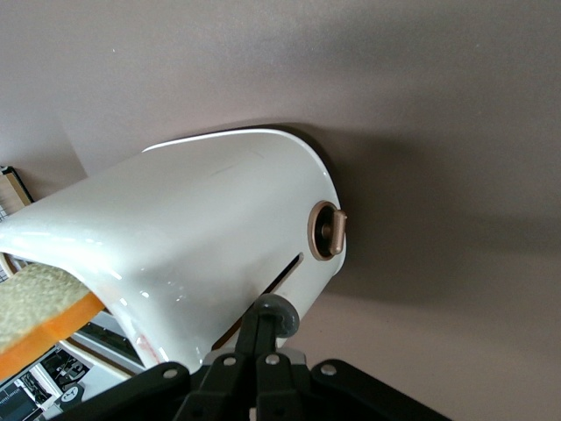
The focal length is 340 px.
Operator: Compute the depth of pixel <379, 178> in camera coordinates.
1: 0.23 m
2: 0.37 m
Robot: 1
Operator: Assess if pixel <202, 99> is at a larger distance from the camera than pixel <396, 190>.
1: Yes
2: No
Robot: 1
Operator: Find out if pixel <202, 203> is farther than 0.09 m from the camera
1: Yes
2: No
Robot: 1
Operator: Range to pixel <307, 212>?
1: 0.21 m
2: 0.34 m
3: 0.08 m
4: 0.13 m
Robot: 1
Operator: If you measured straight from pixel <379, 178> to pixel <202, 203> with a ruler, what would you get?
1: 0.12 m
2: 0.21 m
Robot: 1
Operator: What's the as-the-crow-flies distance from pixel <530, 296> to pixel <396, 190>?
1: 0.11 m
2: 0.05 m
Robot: 1
